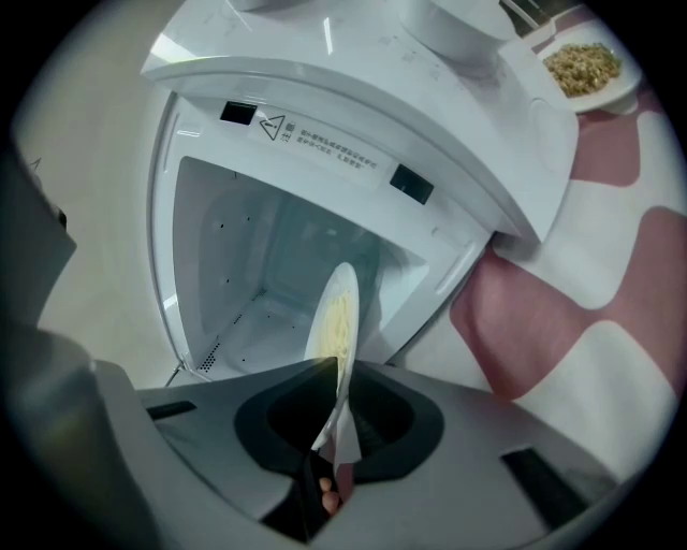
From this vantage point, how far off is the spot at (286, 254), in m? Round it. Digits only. 0.36
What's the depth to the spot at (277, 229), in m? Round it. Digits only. 0.33
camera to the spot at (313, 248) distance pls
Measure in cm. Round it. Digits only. 35
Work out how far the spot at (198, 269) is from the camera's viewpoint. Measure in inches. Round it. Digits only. 5
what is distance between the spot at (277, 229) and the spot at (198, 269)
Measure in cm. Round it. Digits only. 22
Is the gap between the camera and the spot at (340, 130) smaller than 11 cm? yes
